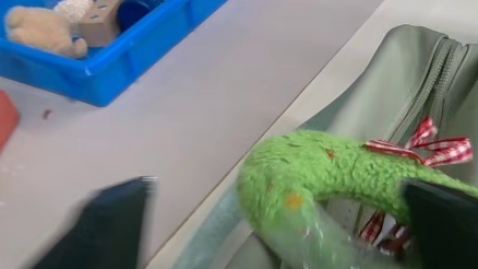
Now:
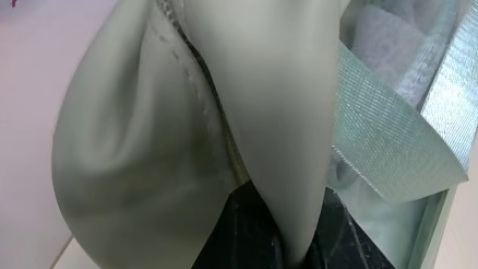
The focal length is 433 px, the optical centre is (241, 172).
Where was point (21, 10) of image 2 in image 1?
[51, 123]
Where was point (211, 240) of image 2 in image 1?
on the gripper
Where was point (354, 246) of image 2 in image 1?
on the gripper
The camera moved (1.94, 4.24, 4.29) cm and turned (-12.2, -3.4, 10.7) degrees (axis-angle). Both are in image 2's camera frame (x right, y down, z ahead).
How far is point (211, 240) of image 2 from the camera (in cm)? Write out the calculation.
Match in image 1: it moves with the camera, so can't triangulate
Depth by eye ~ 6.9 cm
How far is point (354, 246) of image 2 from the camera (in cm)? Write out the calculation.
Match in image 1: it moves with the camera, so can't triangulate
Depth by eye ~ 6.7 cm
